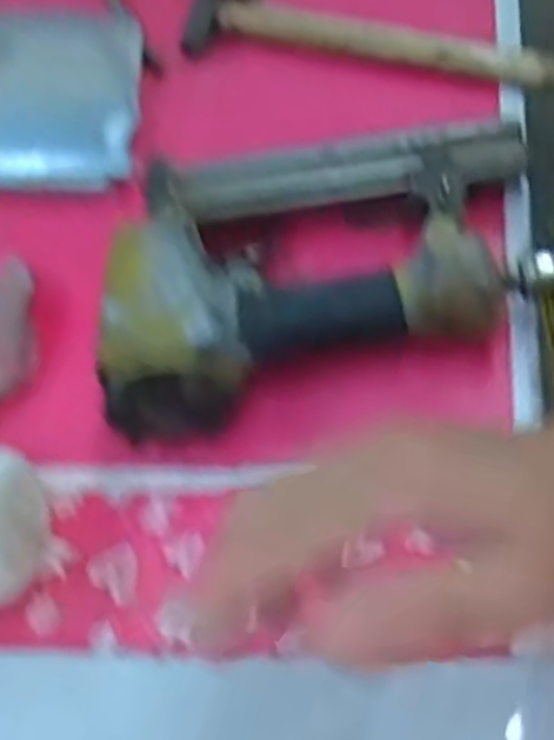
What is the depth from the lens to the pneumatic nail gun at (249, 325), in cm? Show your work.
Opposite edges: (98, 333), (507, 280)
Real size across the view ≈ 21.2 cm
Size in pixels = √((507 − 98)² + (333 − 280)²) = 412 px
Focal length ≈ 910 px
Distance = focal length × real size / size in pixels = 910 × 21.2 / 412 = 46.8 cm
